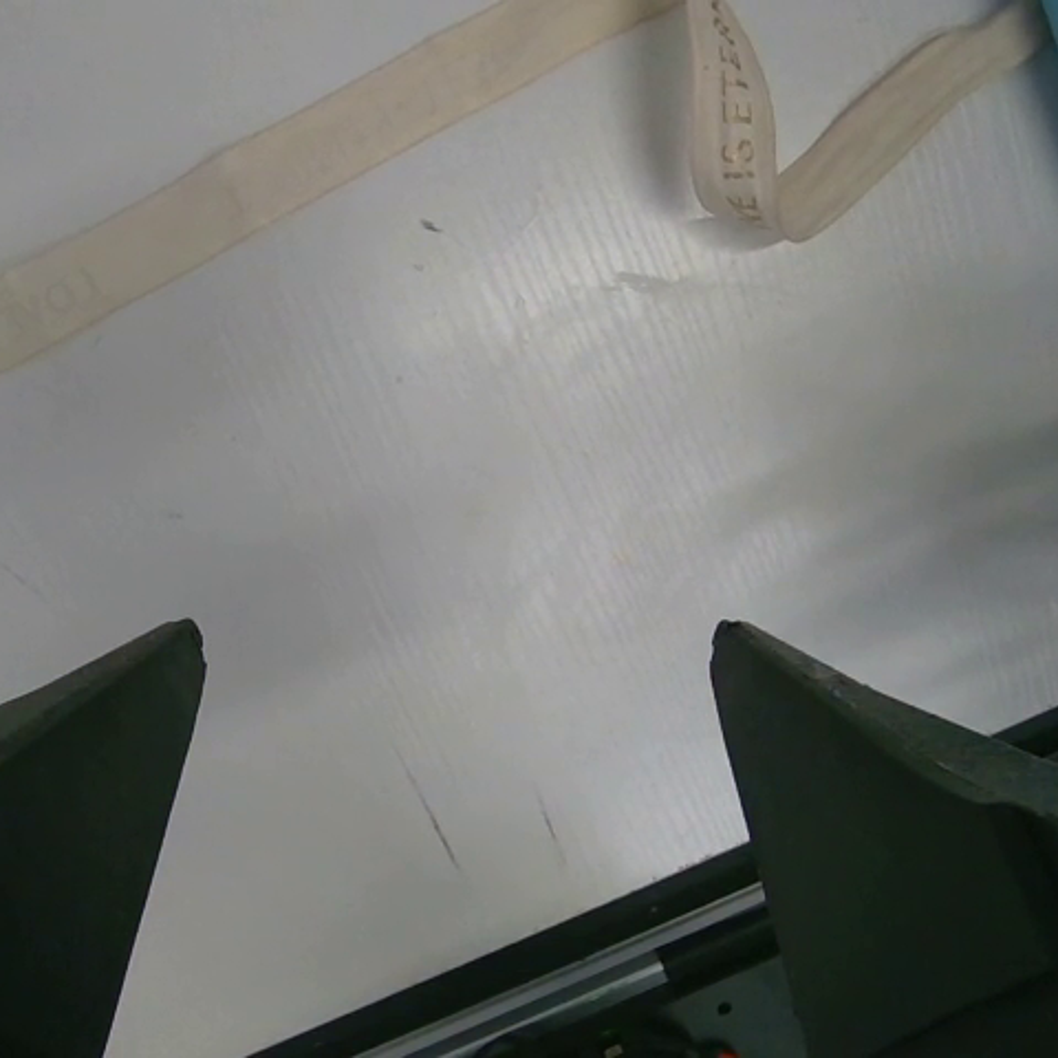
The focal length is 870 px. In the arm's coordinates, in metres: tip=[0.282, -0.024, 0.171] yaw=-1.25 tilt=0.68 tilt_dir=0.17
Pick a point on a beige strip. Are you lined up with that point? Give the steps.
Beige strip: at (494, 54)
Where the gripper would land, going straight down: (407, 500)
Gap right in the image ≈ 0.030 m
Gap up in the image ≈ 0.144 m
Image right, in the arm's axes = (cos(yaw), sin(yaw)) = (cos(-1.25), sin(-1.25)) = (0.315, -0.949)
Image up, in the arm's axes = (-sin(yaw), cos(yaw)) = (0.949, 0.315)
Move = gap right · image right + gap up · image up = 0.030 · (0.315, -0.949) + 0.144 · (0.949, 0.315) = (0.146, 0.017) m
New position = tip + move = (0.282, -0.024) + (0.146, 0.017) = (0.428, -0.007) m
Length of the move = √(0.146² + 0.017²) = 0.147 m
Lined up (within 0.02 m)? 0.147 ≥ 0.02, so no
